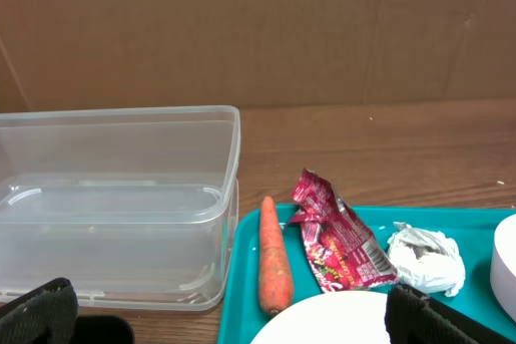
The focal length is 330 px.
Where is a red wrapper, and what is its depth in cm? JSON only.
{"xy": [350, 265], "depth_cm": 27.6}
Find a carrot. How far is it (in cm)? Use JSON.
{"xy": [275, 274], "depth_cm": 26.1}
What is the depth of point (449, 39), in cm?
53.1
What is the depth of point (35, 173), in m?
0.43
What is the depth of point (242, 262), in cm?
30.0
